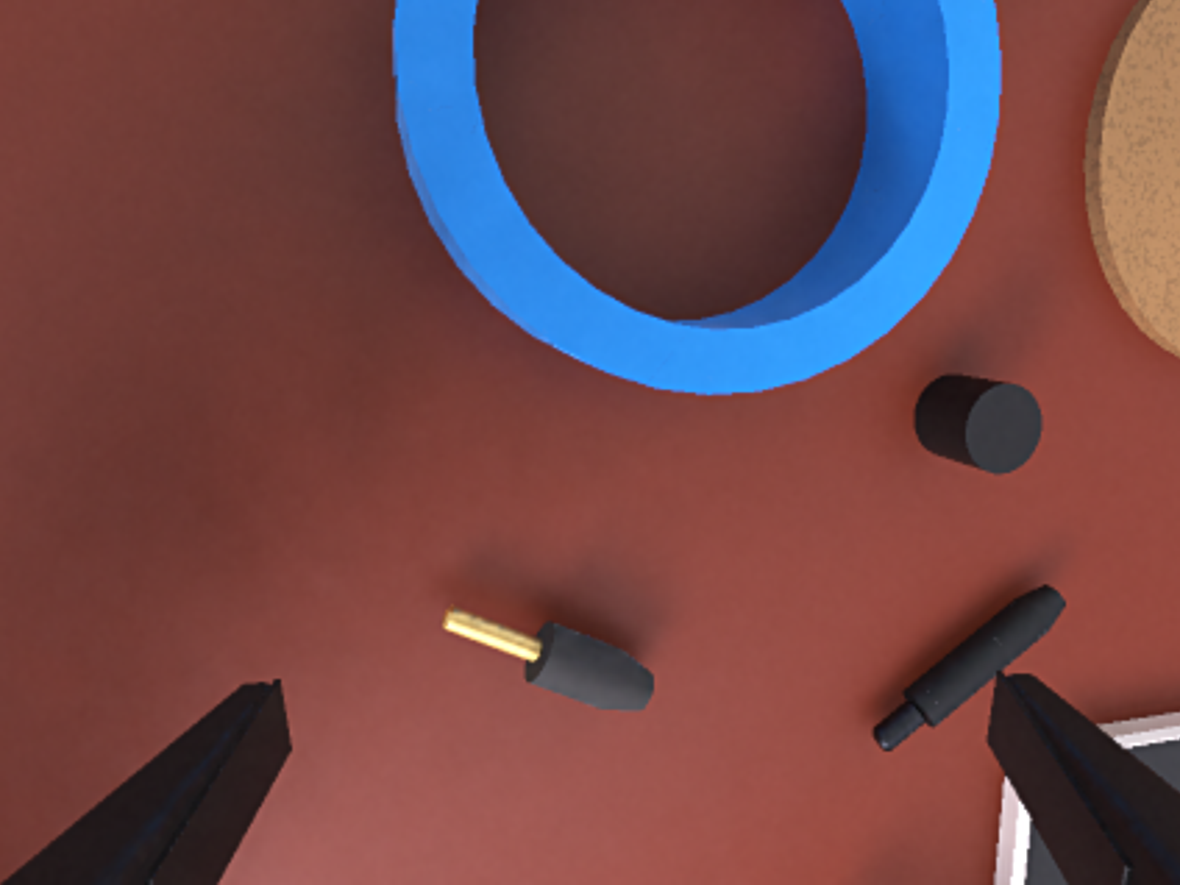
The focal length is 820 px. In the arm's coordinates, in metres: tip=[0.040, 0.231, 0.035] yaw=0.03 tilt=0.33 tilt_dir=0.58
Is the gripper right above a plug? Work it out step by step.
Plug: pixel (563, 660)
Going straight down, the gripper lands at: (577, 600)
Error right in the image ≈ -0.005 m
Error up in the image ≈ -0.007 m
Image right, in the arm's axes = (cos(yaw), sin(yaw)) = (cos(0.03), sin(0.03)) = (1.000, 0.030)
Image up, in the arm's axes = (-sin(yaw), cos(yaw)) = (-0.030, 1.000)
Move = error right × image right + error up × image up = -0.005 × (1.000, 0.030) + (-0.007) × (-0.030, 1.000) = (-0.005, -0.007) m
New position = tip + move = (0.040, 0.231) + (-0.005, -0.007) = (0.035, 0.224) m
Length of the move = √((-0.005)² + (-0.007)²) = 0.009 m
Lined up (within 0.02 m)? 0.009 < 0.02, so yes
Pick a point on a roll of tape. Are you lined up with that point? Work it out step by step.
Roll of tape: pixel (897, 193)
Going straight down, the gripper lands at: (577, 600)
Error right in the image ≈ 0.054 m
Error up in the image ≈ 0.072 m
Image right, in the arm's axes = (cos(yaw), sin(yaw)) = (cos(0.03), sin(0.03)) = (1.000, 0.030)
Image up, in the arm's axes = (-sin(yaw), cos(yaw)) = (-0.030, 1.000)
Move = error right × image right + error up × image up = 0.054 × (1.000, 0.030) + 0.072 × (-0.030, 1.000) = (0.052, 0.074) m
New position = tip + move = (0.040, 0.231) + (0.052, 0.074) = (0.092, 0.305) m
Length of the move = √(0.052² + 0.074²) = 0.090 m
Lined up (within 0.02 m)? 0.090 ≥ 0.02, so no
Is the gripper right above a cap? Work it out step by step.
Cap: pixel (978, 421)
Going straight down, the gripper lands at: (577, 600)
Error right in the image ≈ 0.073 m
Error up in the image ≈ 0.032 m
Image right, in the arm's axes = (cos(yaw), sin(yaw)) = (cos(0.03), sin(0.03)) = (1.000, 0.030)
Image up, in the arm's axes = (-sin(yaw), cos(yaw)) = (-0.030, 1.000)
Move = error right × image right + error up × image up = 0.073 × (1.000, 0.030) + 0.032 × (-0.030, 1.000) = (0.072, 0.034) m
New position = tip + move = (0.040, 0.231) + (0.072, 0.034) = (0.112, 0.265) m
Length of the move = √(0.072² + 0.034²) = 0.080 m
Lined up (within 0.02 m)? 0.080 ≥ 0.02, so no
